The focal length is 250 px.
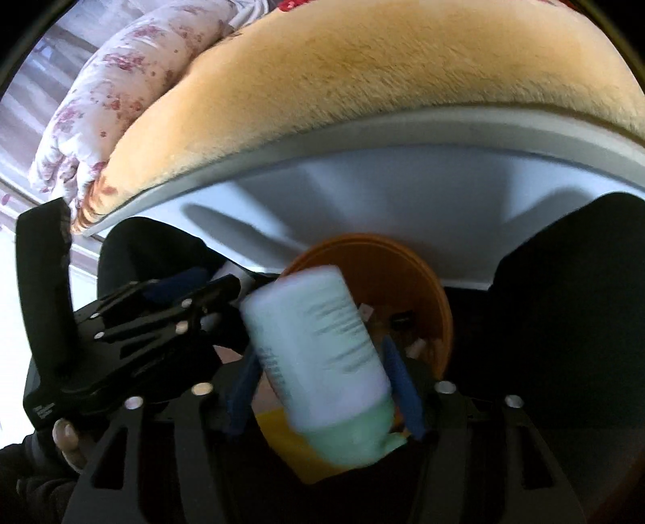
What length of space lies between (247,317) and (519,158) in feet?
0.603

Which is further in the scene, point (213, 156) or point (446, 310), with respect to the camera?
point (446, 310)

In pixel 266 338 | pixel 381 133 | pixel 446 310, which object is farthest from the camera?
pixel 446 310

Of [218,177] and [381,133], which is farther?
[218,177]

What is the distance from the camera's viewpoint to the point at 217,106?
4.50 inches

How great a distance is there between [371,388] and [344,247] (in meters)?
0.255

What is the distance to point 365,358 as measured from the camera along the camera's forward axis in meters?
0.080

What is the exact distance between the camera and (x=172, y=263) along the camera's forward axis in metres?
0.231

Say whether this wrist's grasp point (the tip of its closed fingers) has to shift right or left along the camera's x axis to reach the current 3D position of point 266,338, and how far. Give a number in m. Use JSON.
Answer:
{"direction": "left", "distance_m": 0.021}

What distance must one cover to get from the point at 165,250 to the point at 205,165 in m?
0.115

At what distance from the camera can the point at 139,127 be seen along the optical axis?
173 millimetres

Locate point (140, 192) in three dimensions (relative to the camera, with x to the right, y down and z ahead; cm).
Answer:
(-21.1, -9.9, 21.4)

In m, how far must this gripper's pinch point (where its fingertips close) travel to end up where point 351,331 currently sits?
0.053

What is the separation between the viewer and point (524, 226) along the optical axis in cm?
18.1

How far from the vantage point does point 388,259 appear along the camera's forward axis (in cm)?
31.4

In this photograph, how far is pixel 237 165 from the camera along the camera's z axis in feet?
0.555

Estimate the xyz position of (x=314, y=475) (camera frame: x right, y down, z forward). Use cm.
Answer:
(-1.1, 21.5, 20.9)

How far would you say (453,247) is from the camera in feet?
0.879

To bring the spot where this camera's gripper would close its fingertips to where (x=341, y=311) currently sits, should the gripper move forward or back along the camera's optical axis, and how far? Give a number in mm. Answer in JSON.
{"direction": "back", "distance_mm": 49}

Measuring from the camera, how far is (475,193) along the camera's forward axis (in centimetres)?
16.6

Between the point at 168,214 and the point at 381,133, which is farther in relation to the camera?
the point at 168,214

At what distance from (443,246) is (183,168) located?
11.29 inches

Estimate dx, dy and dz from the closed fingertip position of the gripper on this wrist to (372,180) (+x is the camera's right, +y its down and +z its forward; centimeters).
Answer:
(3.9, -11.9, 6.3)

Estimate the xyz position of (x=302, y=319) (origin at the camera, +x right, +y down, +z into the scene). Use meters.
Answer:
(-0.007, 0.012, 0.076)

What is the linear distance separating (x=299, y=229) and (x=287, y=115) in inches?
8.23

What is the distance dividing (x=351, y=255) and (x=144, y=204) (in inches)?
11.70

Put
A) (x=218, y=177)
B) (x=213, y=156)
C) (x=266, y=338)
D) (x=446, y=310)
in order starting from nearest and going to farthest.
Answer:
(x=266, y=338)
(x=213, y=156)
(x=218, y=177)
(x=446, y=310)
